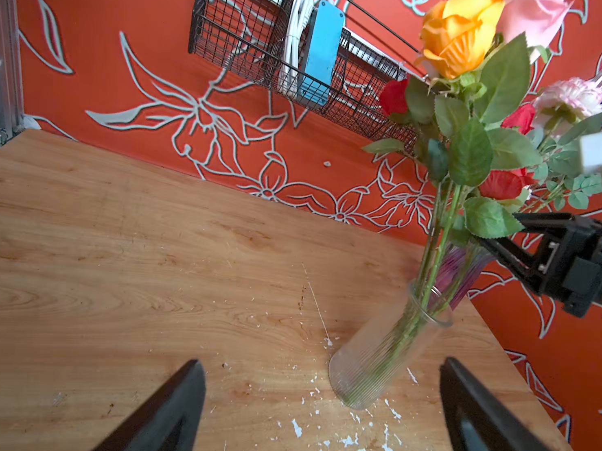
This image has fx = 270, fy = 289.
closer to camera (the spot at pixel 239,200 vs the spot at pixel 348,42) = The spot at pixel 348,42
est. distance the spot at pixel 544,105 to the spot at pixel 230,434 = 56cm
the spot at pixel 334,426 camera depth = 39cm
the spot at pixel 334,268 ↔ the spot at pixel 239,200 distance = 27cm
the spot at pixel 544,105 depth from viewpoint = 34cm
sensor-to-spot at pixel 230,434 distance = 33cm
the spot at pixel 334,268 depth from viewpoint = 64cm
